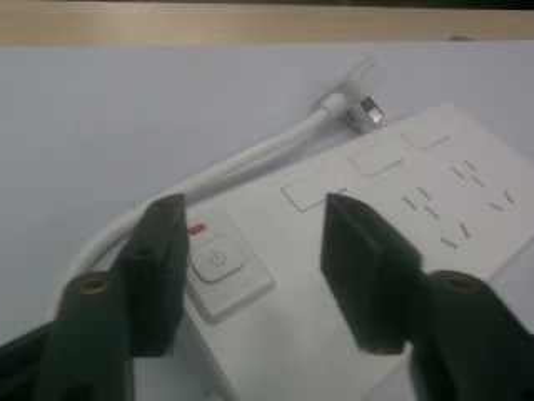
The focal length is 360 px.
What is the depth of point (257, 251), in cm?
13.6
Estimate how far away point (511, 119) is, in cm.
27.7
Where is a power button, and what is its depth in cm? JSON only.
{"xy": [219, 254], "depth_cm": 13.0}
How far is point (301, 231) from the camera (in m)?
0.145
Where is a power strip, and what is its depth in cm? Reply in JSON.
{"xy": [453, 187], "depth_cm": 17.9}
